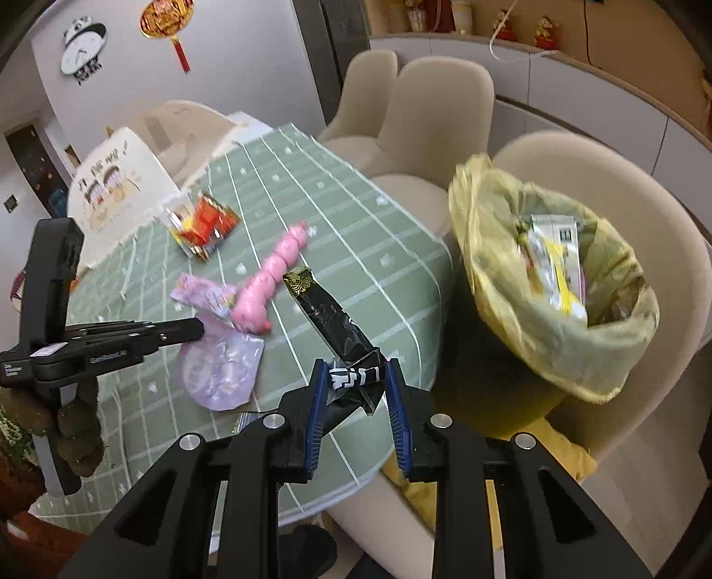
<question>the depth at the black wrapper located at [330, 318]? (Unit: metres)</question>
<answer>Around 0.133 metres</answer>
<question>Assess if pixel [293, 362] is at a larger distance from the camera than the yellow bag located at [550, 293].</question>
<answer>Yes</answer>
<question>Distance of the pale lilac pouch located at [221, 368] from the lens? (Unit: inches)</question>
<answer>Around 7.8 inches</answer>
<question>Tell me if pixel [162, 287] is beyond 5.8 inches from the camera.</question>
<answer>Yes</answer>
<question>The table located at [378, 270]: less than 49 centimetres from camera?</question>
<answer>Yes</answer>
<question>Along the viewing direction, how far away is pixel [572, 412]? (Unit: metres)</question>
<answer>Around 0.303 metres</answer>
